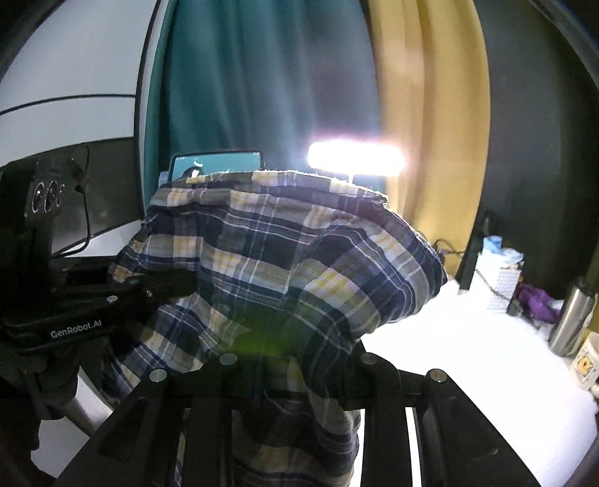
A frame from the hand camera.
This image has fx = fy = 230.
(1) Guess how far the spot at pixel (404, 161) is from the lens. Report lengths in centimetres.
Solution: 40.3 cm
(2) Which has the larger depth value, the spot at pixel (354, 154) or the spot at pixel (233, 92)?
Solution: the spot at pixel (233, 92)
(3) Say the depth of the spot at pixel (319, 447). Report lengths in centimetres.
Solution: 6.3 cm
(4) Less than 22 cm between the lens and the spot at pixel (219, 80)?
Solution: no
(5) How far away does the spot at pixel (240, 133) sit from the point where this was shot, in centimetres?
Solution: 56.1 cm
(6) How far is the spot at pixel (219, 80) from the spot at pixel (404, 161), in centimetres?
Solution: 54.0 cm
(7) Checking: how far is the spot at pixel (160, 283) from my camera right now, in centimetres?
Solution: 13.0 cm
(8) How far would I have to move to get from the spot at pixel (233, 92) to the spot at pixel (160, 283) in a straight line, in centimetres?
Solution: 60.7 cm
